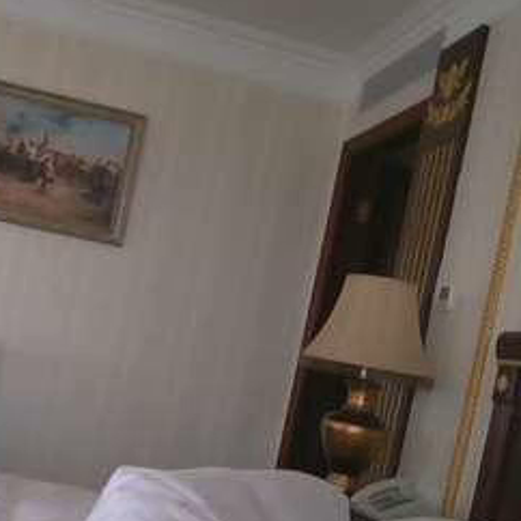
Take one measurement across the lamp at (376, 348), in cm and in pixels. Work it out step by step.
Real size ≈ 56.4 cm
Endpoints: (323, 442), (412, 287)
Apparent size = √((412 − 323)² + (442 − 287)²) = 179 px
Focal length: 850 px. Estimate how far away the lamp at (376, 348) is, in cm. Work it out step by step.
Depth = focal length × real size / apparent size = 850 × 56.4 / 179 = 267.8 cm
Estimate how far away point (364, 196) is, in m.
3.804
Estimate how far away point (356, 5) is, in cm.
340.8
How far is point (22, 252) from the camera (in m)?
3.753
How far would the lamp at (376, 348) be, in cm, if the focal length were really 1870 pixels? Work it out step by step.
Depth = focal length × real size / apparent size = 1870 × 56.4 / 179 = 589.2 cm
